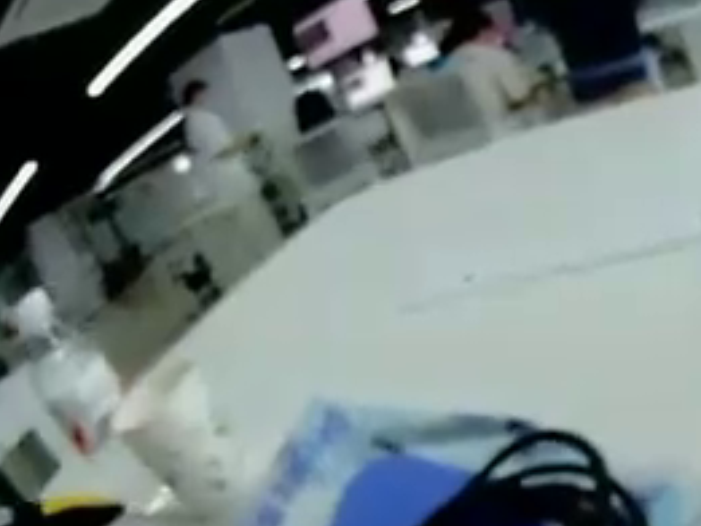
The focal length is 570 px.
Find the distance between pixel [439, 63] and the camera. Roughly 273.3 centimetres from the viewpoint.
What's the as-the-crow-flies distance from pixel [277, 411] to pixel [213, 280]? Somewhere around 420.4 centimetres.
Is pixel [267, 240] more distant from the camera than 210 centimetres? yep
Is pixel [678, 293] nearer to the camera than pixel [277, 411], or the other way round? Pixel [678, 293] sits closer.
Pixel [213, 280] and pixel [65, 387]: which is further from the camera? Pixel [213, 280] is deeper.
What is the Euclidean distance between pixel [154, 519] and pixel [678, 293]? Best guess: 38.3 centimetres.
